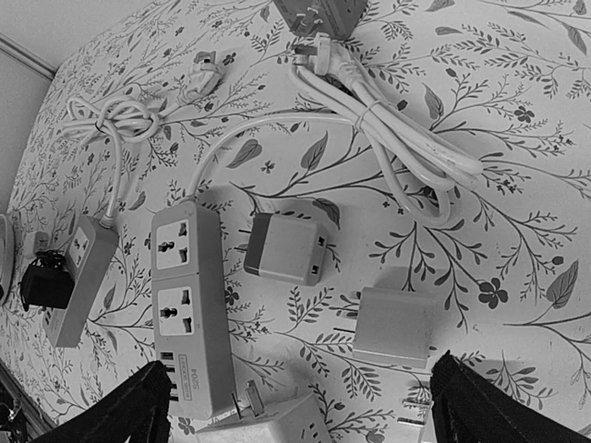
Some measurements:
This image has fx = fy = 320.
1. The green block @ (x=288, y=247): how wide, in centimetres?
4.9
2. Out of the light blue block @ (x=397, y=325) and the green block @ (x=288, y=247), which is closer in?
light blue block
